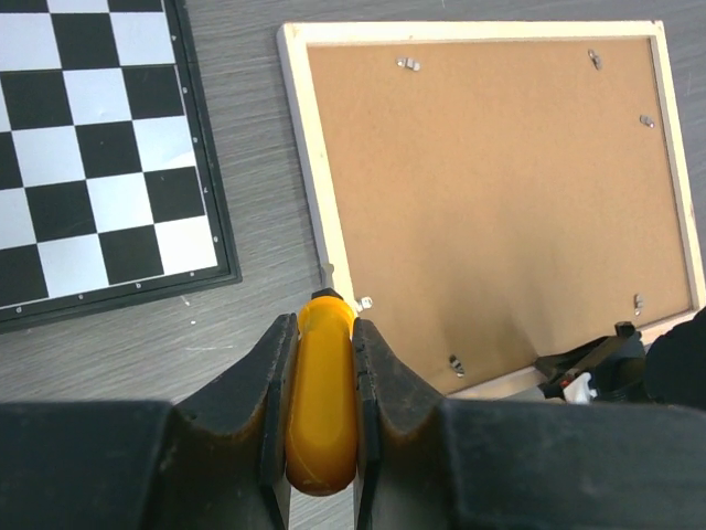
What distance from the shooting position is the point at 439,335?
1.381 feet

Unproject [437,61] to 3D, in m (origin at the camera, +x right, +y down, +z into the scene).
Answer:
(0.074, -0.181, 0.427)

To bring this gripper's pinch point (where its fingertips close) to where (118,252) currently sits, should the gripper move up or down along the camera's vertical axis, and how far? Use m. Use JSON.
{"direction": "up", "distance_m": 0.027}

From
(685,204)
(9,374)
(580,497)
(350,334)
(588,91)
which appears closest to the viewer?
(580,497)

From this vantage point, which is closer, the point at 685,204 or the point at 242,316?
the point at 242,316

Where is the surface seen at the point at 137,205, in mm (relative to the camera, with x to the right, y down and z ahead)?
(-145, -40, 312)

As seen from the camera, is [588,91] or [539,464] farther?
[588,91]

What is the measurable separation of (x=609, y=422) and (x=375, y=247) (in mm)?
362

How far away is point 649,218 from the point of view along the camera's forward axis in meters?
0.54

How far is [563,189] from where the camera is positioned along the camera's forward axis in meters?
0.48

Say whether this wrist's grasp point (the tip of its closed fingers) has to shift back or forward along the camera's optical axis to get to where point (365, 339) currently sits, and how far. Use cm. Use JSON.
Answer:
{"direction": "back", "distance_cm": 3.2}

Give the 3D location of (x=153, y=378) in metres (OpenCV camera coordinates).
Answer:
(-0.142, 0.080, 0.331)

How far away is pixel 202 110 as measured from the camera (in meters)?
0.33

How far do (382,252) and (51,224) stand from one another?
9.47 inches

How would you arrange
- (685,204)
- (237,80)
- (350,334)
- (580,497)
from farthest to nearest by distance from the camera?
(685,204)
(237,80)
(350,334)
(580,497)

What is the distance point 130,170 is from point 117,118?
0.04 metres

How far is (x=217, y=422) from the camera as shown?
2.64 inches

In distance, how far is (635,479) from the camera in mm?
31

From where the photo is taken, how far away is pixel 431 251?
1.367 ft

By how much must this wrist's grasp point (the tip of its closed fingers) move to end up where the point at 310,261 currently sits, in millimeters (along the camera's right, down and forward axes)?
(-25, -22, 233)

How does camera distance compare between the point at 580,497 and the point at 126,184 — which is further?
the point at 126,184

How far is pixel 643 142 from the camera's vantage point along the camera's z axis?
537 mm

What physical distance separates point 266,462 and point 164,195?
28.0 cm

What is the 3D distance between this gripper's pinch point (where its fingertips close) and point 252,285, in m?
0.22

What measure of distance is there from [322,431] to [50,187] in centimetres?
28.2

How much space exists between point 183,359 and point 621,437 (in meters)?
0.34

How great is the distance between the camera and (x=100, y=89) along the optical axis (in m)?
0.30
